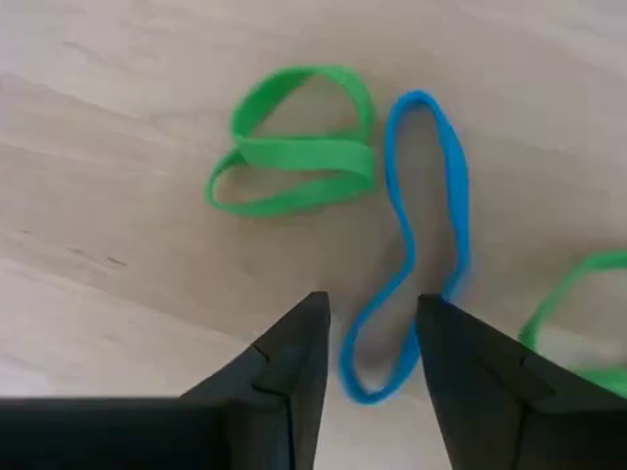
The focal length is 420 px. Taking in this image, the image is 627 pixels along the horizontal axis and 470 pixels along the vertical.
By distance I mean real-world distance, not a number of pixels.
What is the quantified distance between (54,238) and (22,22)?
1.98 inches

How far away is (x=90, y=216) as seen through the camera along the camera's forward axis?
110 mm

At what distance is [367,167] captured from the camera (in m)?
0.090

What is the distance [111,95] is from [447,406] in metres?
0.101

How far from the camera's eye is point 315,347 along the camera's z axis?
0.076 metres

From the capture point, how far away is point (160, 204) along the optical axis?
107mm

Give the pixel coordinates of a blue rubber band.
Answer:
(419, 223)

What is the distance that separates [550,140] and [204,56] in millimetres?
79

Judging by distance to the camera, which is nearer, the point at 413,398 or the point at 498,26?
the point at 498,26

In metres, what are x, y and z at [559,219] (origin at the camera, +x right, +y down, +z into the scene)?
(0.058, -0.004, 0.097)

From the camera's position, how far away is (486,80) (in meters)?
0.090

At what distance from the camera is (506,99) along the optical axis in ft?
0.296

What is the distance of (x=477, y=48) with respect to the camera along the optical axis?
3.47 inches

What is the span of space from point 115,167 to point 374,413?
9.4 cm

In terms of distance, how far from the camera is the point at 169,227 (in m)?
0.108

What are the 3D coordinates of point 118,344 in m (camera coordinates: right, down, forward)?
(-0.054, 0.030, 0.120)
